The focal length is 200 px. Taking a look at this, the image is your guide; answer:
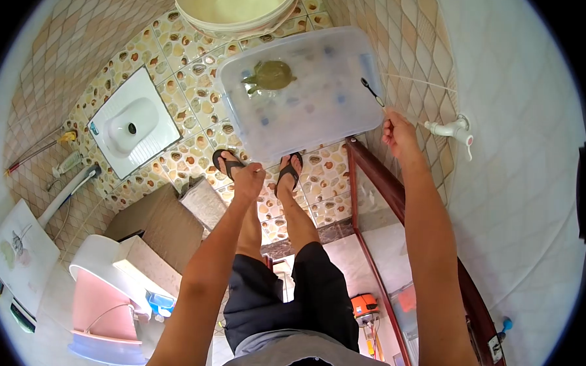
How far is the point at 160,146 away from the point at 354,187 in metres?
0.970

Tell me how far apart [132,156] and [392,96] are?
3.903ft

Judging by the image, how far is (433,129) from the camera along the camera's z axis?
29.9 cm

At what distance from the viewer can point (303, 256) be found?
23.35 inches

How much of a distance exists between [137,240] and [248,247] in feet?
1.364

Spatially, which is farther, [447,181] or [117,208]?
[117,208]

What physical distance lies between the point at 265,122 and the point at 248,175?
412 mm

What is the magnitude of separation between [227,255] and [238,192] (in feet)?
0.511

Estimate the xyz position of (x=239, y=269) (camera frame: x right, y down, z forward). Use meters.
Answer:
(-0.148, 0.242, 0.517)

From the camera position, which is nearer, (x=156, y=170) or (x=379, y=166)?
(x=379, y=166)

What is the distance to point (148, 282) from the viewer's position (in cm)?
53.3

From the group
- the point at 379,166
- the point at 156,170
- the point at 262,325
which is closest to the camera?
the point at 262,325

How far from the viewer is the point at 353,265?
1463 mm

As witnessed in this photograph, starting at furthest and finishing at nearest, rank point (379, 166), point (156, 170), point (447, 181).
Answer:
point (156, 170), point (379, 166), point (447, 181)

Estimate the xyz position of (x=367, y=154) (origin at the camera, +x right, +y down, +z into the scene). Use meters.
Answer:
(0.269, -0.105, 0.689)

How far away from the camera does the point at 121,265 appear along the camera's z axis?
0.461m

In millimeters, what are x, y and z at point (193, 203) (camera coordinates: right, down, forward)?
(-504, 103, 941)

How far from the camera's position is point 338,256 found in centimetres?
130.1

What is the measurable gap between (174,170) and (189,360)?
35.48 inches

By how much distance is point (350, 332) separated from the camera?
0.421 m

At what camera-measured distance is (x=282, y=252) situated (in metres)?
1.267

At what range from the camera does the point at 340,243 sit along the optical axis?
4.115ft

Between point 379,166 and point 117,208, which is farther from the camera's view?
point 117,208
